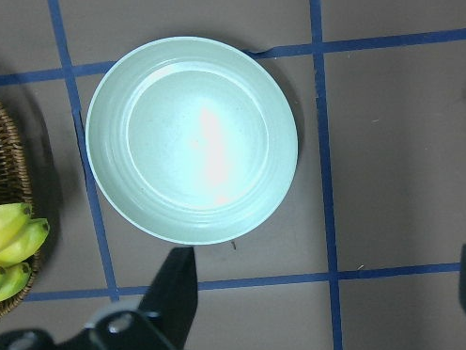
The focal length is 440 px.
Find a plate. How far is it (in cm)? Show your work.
Pixel: (191, 131)
Edge pixels: (184, 36), (199, 244)
Span in pixels = √((199 − 184)² + (244 − 36)²) = 209 px
Actual span ≈ 19.7 cm
Depth = focal length × actual span / span in pixels = 440 × 19.7 / 209 = 41.5 cm
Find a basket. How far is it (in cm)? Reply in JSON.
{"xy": [9, 186], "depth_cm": 43.2}
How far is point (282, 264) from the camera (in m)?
0.46
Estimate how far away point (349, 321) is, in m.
0.48
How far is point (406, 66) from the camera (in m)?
0.41
